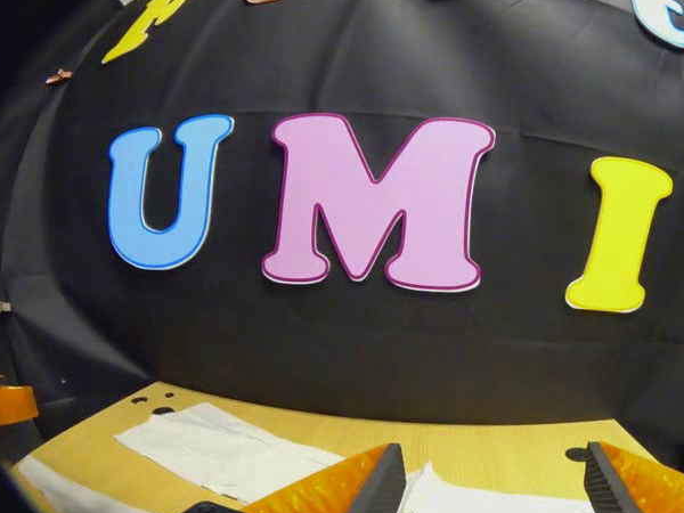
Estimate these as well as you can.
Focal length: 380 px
**Question:** is the camera less than 70 centimeters away from the surface at <563, 332>
Reply YES or NO.
**Answer:** YES

**Question:** Tell me how far into the scene the surface at <636, 165> sits, measured from the camera. Round it. Tell me briefly.
**Answer:** 45 centimeters from the camera.

**Question:** What's the range from the camera to the surface at <355, 253>? Round it. Tell me briefly.
**Answer:** 55 centimeters.

